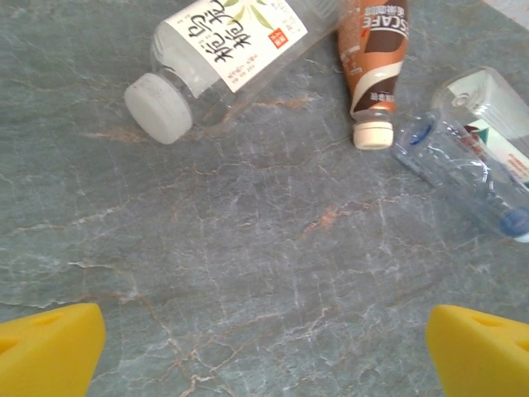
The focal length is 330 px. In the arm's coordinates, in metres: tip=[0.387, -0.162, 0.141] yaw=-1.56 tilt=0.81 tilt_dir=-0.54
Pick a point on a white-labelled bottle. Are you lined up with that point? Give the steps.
White-labelled bottle: pixel (219, 50)
Spot straight below the gripper: (170, 293)
Gap right in the image ≈ 0.012 m
Gap up in the image ≈ 0.143 m
Image right, in the arm's axes = (cos(yaw), sin(yaw)) = (cos(-1.56), sin(-1.56)) = (0.011, -1.000)
Image up, in the arm's axes = (-sin(yaw), cos(yaw)) = (1.000, 0.011)
Move = gap right × image right + gap up × image up = 0.012 × (0.011, -1.000) + 0.143 × (1.000, 0.011) = (0.143, -0.010) m
New position = tip + move = (0.387, -0.162) + (0.143, -0.010) = (0.530, -0.172) m
Distance to move = √(0.143² + (-0.010)²) = 0.143 m
Lined up (within 0.02 m)? 0.143 ≥ 0.02, so no
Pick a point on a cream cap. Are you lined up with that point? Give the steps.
Cream cap: pixel (374, 136)
Spot straight below the gripper: (170, 293)
Gap right in the image ≈ 0.155 m
Gap up in the image ≈ 0.122 m
Image right, in the arm's axes = (cos(yaw), sin(yaw)) = (cos(-1.56), sin(-1.56)) = (0.011, -1.000)
Image up, in the arm's axes = (-sin(yaw), cos(yaw)) = (1.000, 0.011)
Move = gap right × image right + gap up × image up = 0.155 × (0.011, -1.000) + 0.122 × (1.000, 0.011) = (0.124, -0.154) m
New position = tip + move = (0.387, -0.162) + (0.124, -0.154) = (0.511, -0.316) m
Distance to move = √(0.124² + (-0.154)²) = 0.198 m
Lined up (within 0.02 m)? 0.198 ≥ 0.02, so no
